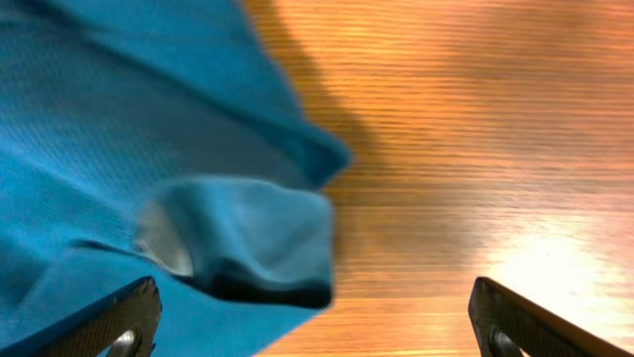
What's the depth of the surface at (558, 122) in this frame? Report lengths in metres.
0.163
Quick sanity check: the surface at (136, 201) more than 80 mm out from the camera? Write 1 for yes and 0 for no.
1
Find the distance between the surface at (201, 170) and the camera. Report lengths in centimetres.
15.4
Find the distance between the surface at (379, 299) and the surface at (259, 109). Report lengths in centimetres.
13.6
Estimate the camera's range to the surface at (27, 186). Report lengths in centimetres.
16.3
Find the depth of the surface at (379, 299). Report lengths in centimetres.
20.1
